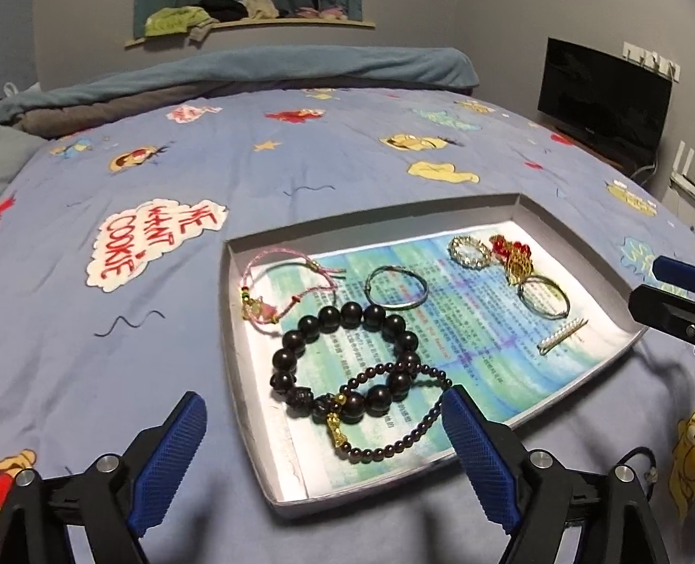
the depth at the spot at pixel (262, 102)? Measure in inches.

I'd say 29.8 in.

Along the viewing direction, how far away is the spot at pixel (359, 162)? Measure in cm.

Roughly 43.0 cm.

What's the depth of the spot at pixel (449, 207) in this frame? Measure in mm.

289 mm.

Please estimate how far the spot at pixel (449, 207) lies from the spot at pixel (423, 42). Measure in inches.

approx 95.5 in

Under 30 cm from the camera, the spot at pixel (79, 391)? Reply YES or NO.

YES

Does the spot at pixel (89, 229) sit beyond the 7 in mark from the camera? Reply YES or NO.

YES

